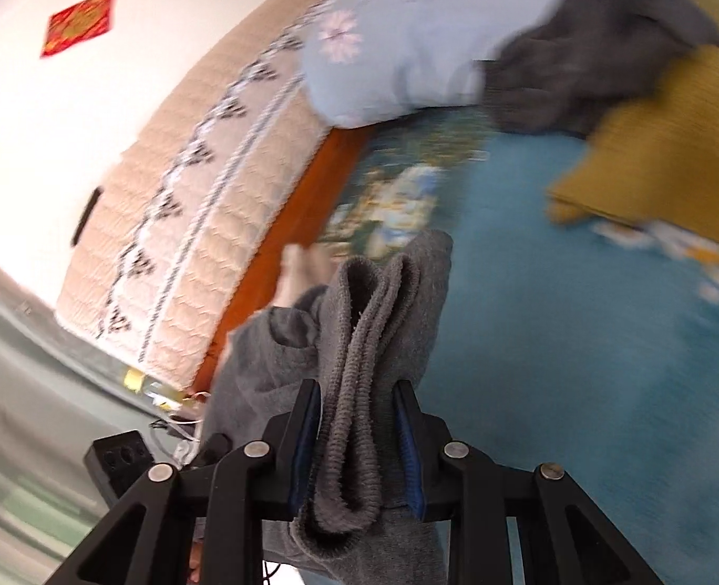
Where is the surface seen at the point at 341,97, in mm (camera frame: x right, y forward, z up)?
(-43, 731, 506)

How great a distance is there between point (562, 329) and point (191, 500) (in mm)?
261

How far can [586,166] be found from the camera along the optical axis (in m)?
0.221

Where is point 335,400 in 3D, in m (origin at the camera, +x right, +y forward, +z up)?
(-0.008, 0.108, -0.038)

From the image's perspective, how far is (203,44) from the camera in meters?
0.804

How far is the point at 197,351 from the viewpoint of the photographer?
77.0 cm

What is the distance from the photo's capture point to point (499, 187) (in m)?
0.362

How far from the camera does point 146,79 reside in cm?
74.2

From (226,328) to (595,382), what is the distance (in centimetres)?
81.9

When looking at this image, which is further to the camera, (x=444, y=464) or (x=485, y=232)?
(x=485, y=232)

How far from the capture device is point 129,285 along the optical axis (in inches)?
26.95

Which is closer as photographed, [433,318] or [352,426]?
[352,426]

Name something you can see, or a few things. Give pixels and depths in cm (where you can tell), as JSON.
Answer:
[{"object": "blue patterned bedspread", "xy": [583, 380], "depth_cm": 18.7}, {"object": "dark grey garment", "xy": [604, 48]}, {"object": "quilted beige headboard", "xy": [199, 206], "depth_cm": 74.5}, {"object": "bunched ribbed hem", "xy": [372, 332], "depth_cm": 11.9}, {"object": "mustard knit", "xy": [672, 143]}]

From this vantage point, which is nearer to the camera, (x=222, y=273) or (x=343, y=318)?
(x=343, y=318)

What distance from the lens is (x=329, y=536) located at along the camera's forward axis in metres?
0.086

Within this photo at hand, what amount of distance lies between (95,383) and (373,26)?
125.5 cm

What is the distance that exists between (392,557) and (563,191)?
0.303 m

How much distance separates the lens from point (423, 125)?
65.5 centimetres
